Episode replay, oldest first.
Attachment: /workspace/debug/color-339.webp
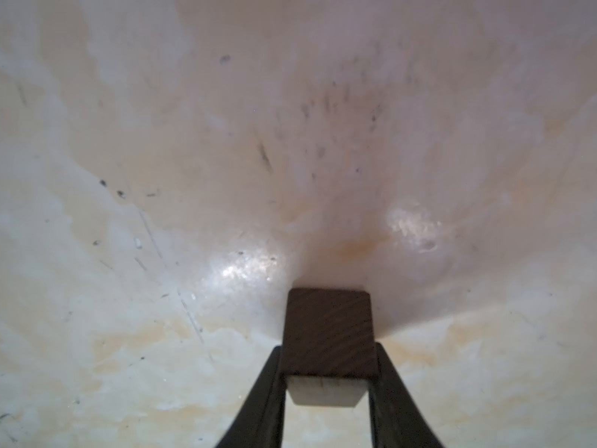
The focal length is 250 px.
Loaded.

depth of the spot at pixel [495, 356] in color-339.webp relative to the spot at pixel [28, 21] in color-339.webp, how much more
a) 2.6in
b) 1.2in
b)
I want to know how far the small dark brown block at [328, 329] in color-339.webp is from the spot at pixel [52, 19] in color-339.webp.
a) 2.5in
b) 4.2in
b)
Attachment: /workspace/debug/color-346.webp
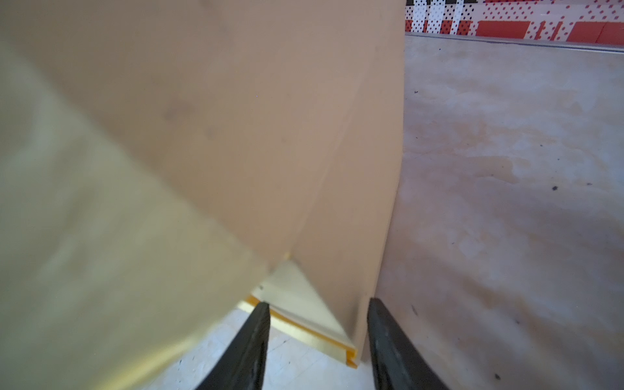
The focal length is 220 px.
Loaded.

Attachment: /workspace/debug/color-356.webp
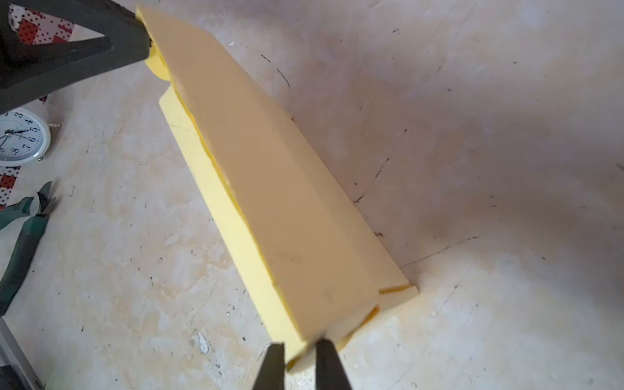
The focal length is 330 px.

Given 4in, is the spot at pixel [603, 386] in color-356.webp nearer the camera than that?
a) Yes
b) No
b)
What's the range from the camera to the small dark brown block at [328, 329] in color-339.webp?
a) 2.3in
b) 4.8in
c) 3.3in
c)
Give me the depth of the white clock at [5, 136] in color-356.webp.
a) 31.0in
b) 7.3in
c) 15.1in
c)
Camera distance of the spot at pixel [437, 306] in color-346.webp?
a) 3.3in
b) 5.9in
b)
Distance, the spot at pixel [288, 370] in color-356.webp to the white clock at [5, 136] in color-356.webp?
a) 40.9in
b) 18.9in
b)
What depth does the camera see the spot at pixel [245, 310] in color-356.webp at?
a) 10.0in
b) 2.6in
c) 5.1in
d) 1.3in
a)
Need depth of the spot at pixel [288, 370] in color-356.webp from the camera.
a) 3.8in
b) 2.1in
a)
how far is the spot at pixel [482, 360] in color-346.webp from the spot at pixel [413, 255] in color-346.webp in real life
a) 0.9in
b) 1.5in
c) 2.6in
c)
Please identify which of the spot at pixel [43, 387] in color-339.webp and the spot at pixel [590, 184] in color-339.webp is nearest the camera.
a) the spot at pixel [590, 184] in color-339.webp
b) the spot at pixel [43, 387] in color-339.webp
a)
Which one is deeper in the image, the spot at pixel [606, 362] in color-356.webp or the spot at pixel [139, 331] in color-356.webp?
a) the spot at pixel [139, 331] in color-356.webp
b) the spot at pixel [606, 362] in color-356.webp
a)
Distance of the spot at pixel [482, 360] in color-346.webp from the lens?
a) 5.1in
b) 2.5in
a)
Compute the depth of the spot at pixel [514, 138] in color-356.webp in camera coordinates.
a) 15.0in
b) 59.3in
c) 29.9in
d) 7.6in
d)
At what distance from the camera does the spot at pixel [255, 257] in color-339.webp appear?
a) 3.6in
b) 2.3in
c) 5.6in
a)
